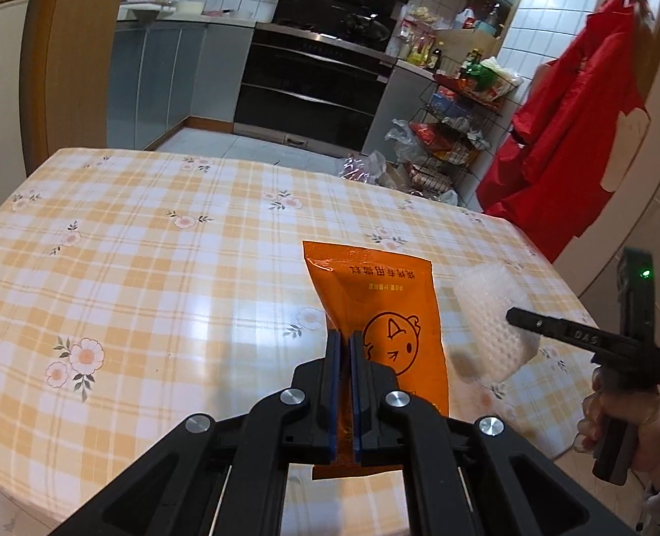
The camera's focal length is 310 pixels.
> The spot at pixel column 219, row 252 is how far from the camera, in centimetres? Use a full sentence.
The spot at pixel column 219, row 252 appears at a camera distance of 35.9 centimetres.
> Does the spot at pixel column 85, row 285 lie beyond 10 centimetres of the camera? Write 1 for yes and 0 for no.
1
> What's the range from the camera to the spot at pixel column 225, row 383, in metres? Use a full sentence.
The camera sees the spot at pixel column 225, row 383 at a depth of 0.244 metres.
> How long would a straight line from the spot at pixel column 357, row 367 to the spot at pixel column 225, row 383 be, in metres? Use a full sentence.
The spot at pixel column 357, row 367 and the spot at pixel column 225, row 383 sit about 0.188 metres from each other.
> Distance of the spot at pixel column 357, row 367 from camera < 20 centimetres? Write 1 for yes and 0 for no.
1
